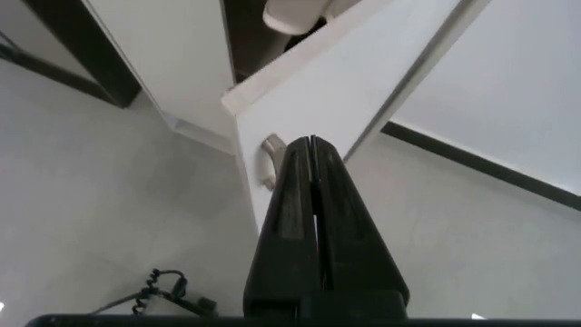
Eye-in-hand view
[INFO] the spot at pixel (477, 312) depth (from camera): 99.9 centimetres
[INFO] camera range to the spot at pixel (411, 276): 103.4 centimetres
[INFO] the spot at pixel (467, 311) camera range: 100.3 centimetres
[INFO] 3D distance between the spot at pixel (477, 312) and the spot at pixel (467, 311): 2.9 centimetres
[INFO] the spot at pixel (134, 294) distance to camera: 94.4 centimetres
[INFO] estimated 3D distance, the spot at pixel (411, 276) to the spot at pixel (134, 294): 93.0 centimetres
